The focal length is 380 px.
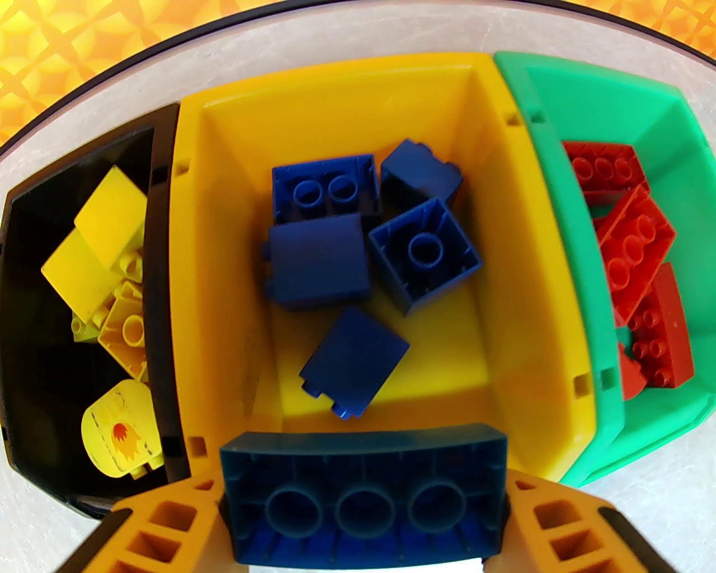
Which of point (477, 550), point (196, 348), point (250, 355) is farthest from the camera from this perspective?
point (250, 355)

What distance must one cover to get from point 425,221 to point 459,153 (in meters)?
0.040

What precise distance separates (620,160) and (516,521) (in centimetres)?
19.4

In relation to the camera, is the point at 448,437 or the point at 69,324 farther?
the point at 69,324

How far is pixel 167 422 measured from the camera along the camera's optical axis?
9.8cm

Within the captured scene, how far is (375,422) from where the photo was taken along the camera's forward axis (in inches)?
6.57

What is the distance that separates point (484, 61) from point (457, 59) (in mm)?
10

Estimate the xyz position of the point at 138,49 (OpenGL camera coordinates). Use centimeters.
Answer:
(-19.7, 22.6, -23.0)

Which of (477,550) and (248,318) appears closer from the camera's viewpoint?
(477,550)

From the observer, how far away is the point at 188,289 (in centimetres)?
10.3

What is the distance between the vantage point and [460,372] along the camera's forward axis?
0.168m

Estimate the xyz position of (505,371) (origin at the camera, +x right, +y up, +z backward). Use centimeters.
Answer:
(6.3, -3.0, -14.8)

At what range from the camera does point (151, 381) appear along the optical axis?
0.100 metres

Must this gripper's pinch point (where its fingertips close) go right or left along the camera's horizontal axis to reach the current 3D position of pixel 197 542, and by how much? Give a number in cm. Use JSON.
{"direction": "left", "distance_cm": 2.4}

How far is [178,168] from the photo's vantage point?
0.366 ft

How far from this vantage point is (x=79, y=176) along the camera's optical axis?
122 mm

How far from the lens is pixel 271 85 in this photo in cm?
11.4

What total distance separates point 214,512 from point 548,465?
0.106 meters

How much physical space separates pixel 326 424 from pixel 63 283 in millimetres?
142

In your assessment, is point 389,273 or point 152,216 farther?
point 389,273

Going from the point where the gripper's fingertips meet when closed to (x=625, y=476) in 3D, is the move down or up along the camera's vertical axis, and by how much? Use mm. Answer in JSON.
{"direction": "down", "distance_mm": 58}

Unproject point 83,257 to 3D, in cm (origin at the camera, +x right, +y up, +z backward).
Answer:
(-12.1, 1.9, -13.2)

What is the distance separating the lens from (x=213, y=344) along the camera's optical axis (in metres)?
0.108

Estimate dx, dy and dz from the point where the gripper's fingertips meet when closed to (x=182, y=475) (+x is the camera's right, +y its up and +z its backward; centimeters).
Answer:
(-4.7, -0.8, -0.3)

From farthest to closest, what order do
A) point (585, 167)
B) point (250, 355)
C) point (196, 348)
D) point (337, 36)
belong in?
point (337, 36)
point (585, 167)
point (250, 355)
point (196, 348)

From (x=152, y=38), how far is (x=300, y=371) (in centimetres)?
31.1

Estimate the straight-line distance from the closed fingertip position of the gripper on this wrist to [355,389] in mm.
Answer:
63
